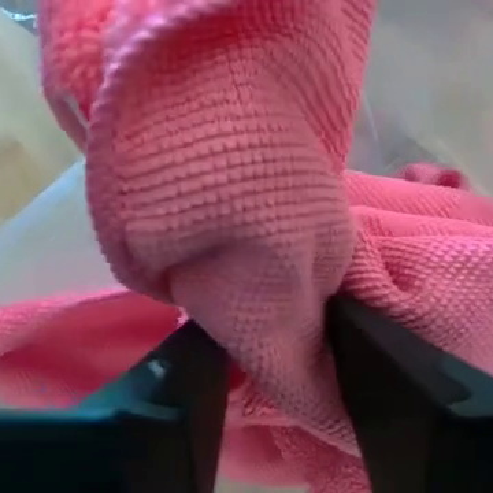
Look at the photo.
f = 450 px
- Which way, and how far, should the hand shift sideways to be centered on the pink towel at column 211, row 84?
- Just about 17 mm left.
